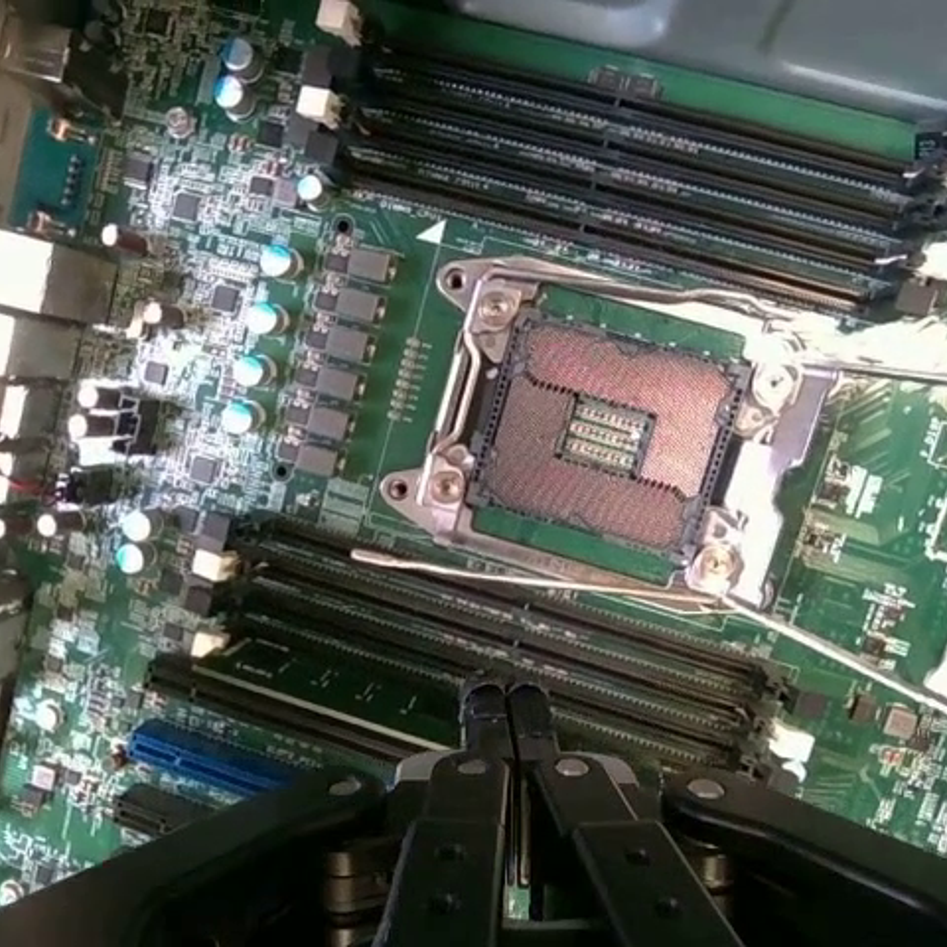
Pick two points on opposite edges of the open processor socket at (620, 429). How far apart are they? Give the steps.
Actual size ≈ 8.4 cm
Endpoints: (448, 383), (783, 473)
Apparent size = √((783 - 448)² + (473 - 383)²) = 347 px
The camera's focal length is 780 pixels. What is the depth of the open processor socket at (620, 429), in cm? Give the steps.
Distance = focal length × actual size / apparent size = 780 × 8.4 / 347 = 18.9 cm
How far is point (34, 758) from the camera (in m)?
0.227
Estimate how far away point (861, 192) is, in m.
0.182
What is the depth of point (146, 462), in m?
0.214
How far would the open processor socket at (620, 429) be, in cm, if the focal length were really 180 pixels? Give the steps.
Distance = focal length × actual size / apparent size = 180 × 8.4 / 347 = 4.4 cm
